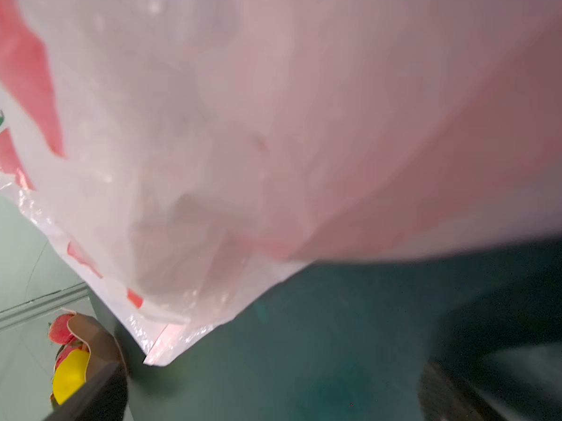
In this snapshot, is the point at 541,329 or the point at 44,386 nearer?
the point at 541,329

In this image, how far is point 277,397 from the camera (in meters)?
0.182

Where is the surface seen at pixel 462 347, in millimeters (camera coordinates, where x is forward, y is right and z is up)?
(95, 52, -37)

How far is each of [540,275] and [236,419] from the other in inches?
9.16

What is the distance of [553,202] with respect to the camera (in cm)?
6.9

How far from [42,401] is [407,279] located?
3.006ft

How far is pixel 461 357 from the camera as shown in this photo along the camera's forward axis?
0.316 ft

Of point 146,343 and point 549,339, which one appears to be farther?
point 146,343

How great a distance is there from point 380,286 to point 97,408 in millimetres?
88

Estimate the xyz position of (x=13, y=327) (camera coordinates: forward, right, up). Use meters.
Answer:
(0.746, -0.650, -0.265)

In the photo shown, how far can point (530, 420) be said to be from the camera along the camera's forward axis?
8.7cm

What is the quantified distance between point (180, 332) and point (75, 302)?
2.792 feet

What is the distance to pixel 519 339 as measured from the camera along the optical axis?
3.26 inches

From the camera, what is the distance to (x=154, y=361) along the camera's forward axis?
0.179m

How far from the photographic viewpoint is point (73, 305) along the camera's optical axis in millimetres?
824

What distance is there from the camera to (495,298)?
8.5 centimetres

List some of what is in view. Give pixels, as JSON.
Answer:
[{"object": "bag", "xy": [246, 96]}, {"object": "lemon", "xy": [68, 379]}]

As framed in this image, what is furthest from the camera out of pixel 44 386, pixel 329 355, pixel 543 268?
pixel 44 386
